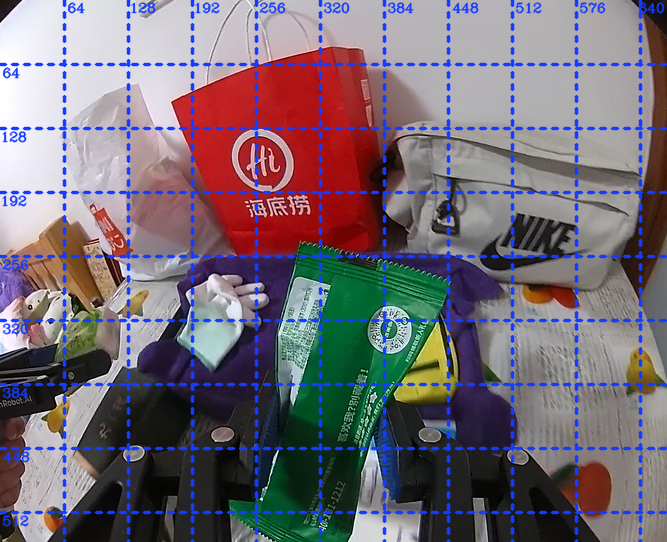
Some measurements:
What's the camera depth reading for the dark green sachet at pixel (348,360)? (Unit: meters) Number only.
0.093

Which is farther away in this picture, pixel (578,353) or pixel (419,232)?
pixel (419,232)

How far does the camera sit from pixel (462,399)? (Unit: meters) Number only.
0.198

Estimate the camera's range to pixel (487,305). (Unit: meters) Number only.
0.310

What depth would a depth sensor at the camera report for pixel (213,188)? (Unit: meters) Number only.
0.393

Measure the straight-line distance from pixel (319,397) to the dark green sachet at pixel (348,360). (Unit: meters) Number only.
0.016

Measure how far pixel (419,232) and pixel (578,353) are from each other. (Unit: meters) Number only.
0.237

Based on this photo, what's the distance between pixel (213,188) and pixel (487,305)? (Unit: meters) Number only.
0.391

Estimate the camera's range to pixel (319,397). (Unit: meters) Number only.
0.092

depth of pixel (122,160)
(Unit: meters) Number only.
0.316

